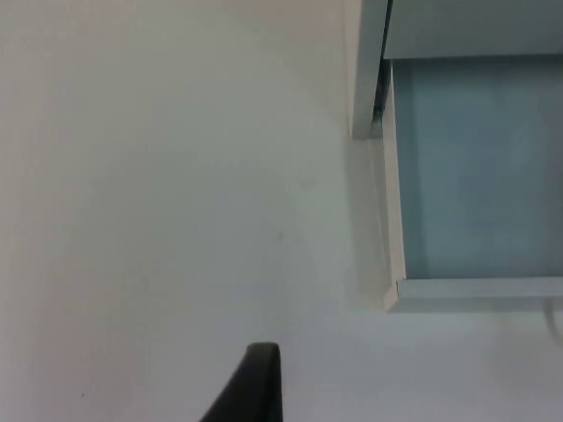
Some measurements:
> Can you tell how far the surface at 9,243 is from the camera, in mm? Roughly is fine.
473mm
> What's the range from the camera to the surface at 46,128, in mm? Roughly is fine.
517mm
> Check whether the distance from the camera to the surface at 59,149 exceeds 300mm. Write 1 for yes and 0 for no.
1
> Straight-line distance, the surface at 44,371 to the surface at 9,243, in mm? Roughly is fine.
109mm
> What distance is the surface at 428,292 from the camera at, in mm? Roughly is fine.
356mm
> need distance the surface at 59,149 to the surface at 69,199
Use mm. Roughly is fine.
50mm
